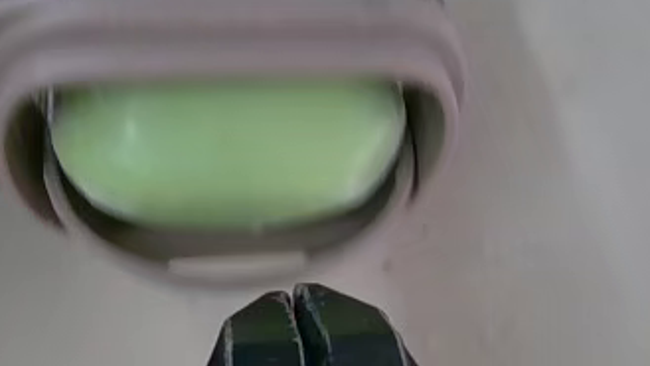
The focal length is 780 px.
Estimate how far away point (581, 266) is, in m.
0.15
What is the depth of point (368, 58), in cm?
9.0
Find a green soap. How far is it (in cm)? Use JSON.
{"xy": [210, 157], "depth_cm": 9.1}
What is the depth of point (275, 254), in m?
0.10
